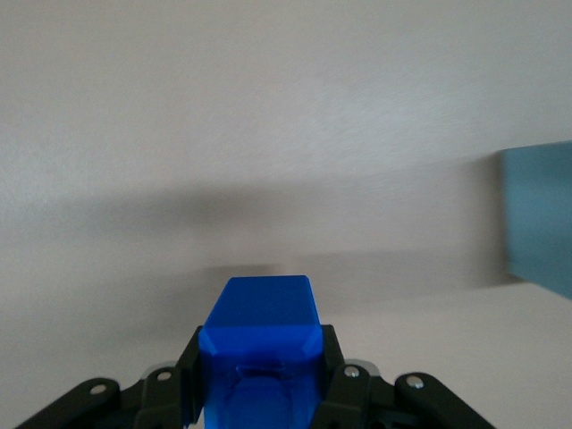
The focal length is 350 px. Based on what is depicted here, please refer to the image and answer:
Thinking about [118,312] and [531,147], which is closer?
[531,147]

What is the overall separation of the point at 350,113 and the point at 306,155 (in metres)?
0.042

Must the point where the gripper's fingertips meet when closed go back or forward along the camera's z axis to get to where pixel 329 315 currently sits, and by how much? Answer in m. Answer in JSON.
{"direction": "forward", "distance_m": 0.103}

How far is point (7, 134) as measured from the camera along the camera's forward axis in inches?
9.32

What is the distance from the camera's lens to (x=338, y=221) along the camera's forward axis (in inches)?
9.79

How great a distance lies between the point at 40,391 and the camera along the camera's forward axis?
26.2cm

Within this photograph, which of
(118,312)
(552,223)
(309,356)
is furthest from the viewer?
(118,312)

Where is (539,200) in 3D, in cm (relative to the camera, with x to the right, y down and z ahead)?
(15.0, -0.9, 20.5)

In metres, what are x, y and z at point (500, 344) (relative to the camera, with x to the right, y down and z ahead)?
(0.163, 0.100, 0.263)

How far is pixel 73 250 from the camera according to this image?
248 mm

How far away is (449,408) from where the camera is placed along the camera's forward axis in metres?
0.087

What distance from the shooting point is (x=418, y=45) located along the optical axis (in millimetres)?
234

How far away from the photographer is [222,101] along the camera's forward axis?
0.236 meters

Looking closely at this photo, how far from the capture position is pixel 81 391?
98mm

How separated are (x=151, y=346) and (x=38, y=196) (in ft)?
0.446

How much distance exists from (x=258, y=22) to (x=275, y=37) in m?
0.015

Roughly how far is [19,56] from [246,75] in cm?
15.3

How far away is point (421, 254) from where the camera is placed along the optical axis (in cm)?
25.3

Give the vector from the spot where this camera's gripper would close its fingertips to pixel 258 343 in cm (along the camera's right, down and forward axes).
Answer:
(-0.2, -0.7, -3.0)

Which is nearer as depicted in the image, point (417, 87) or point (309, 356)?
point (309, 356)

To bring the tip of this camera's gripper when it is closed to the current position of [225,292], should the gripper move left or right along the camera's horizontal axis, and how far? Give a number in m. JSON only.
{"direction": "left", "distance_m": 0.022}

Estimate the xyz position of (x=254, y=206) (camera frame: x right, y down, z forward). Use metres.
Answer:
(-0.025, -0.006, 0.246)

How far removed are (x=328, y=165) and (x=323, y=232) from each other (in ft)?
0.158

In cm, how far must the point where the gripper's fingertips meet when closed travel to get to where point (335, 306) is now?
11.2

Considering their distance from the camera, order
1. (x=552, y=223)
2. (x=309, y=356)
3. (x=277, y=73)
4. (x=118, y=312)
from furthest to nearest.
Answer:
1. (x=118, y=312)
2. (x=277, y=73)
3. (x=552, y=223)
4. (x=309, y=356)

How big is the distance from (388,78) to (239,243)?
0.156 metres
